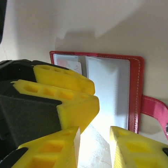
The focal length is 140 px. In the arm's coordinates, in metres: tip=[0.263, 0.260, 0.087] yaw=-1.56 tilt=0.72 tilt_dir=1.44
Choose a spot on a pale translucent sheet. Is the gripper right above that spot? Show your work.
Pale translucent sheet: pixel (99, 140)
Spot straight below the gripper: (136, 99)
Error right in the picture: about -0.055 m
Error up in the picture: about -0.096 m
Picture right, in the arm's axes = (cos(yaw), sin(yaw)) = (cos(-1.56), sin(-1.56)) = (0.011, -1.000)
Picture up, in the arm's axes = (-sin(yaw), cos(yaw)) = (1.000, 0.011)
Move = error right * picture right + error up * picture up = -0.055 * (0.011, -1.000) + (-0.096) * (1.000, 0.011) = (-0.097, 0.054) m
Goal = tip + move = (0.263, 0.260) + (-0.097, 0.054) = (0.166, 0.314) m
Length of the move = sqrt((-0.097)^2 + 0.054^2) = 0.111 m
Lined up (within 0.02 m)? 0.111 >= 0.02, so no
